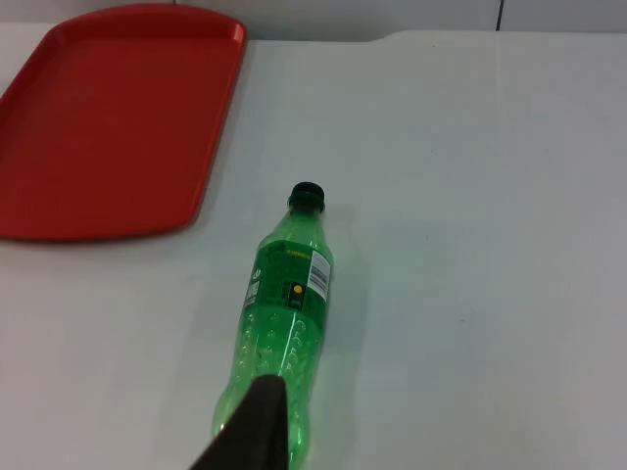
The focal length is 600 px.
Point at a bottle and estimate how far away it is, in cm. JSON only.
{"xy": [284, 312], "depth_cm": 40.3}
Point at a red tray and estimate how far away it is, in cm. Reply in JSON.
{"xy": [114, 108], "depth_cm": 66.4}
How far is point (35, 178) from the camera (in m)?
0.595
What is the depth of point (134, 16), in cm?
74.0
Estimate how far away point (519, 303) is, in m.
0.466
